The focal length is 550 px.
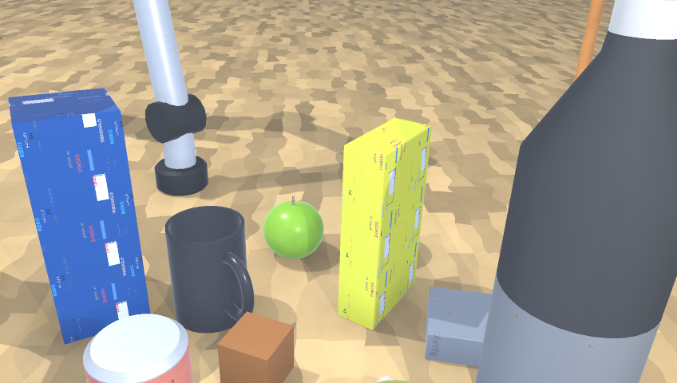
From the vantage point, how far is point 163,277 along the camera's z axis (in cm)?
57.2

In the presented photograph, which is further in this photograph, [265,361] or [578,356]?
[265,361]

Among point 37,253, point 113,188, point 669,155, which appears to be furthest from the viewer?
point 37,253

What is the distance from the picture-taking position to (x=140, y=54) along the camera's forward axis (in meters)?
1.50

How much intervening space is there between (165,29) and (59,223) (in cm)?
33.1

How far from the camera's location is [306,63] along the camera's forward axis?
146.8 centimetres

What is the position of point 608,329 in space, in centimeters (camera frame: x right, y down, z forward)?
(13.3, 6.8, 27.0)

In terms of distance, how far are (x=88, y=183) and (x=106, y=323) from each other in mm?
136

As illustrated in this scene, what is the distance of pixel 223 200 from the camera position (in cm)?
73.3

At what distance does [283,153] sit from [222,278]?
1.425 feet

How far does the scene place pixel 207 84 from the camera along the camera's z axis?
1.25 meters

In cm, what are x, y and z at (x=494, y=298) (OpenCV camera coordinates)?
(9.1, 6.2, 32.0)

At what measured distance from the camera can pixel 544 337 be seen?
0.28 m

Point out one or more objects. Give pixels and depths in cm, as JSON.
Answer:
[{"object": "mug", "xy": [208, 268], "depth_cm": 46.7}, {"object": "block", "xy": [256, 351], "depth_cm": 41.5}, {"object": "box", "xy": [82, 207], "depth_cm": 43.7}]

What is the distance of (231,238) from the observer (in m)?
0.47

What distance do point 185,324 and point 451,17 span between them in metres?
2.08

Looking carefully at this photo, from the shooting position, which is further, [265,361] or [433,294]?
[433,294]

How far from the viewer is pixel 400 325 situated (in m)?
0.52
